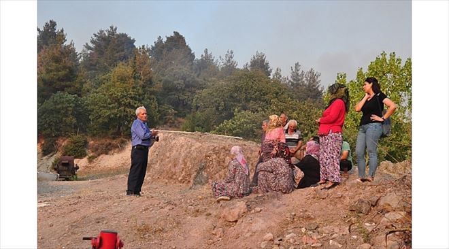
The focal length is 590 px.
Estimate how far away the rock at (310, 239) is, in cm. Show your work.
Edges: (301, 238), (317, 240)
Physical span ≈ 17.6 cm
Span in pixels = √((317 - 301)² + (240 - 238)²) = 16 px
Distance = focal length × physical span / span in pixels = 590 × 17.6 / 16 = 649.0 cm
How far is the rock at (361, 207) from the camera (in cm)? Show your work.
Edges: (349, 206), (371, 206)
Physical span ≈ 24.7 cm
Span in pixels = 371 - 349 = 22 px
Distance = focal length × physical span / span in pixels = 590 × 24.7 / 22 = 662.4 cm
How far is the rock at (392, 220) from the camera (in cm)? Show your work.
Edges: (380, 220), (410, 220)
Physical span ≈ 31.7 cm
Span in pixels = 410 - 380 = 30 px
Distance = focal length × physical span / span in pixels = 590 × 31.7 / 30 = 623.4 cm
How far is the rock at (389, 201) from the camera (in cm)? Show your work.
Edges: (377, 202), (400, 202)
Physical span ≈ 25.5 cm
Span in pixels = 400 - 377 = 23 px
Distance = focal length × physical span / span in pixels = 590 × 25.5 / 23 = 654.1 cm
